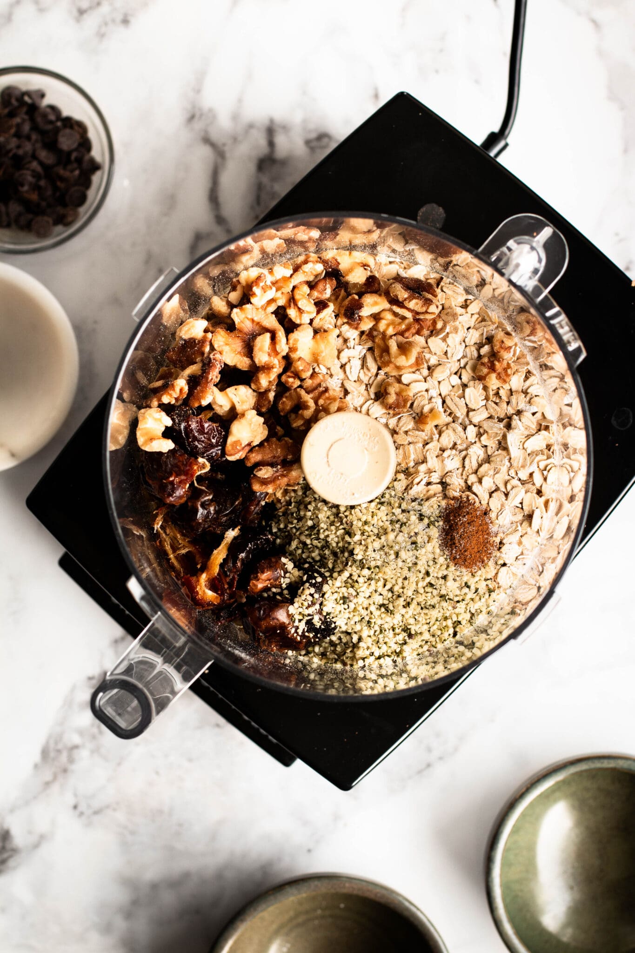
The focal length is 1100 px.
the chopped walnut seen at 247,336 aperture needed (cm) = 2.8
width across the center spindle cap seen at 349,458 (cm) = 4.2
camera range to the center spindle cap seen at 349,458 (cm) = 48.5
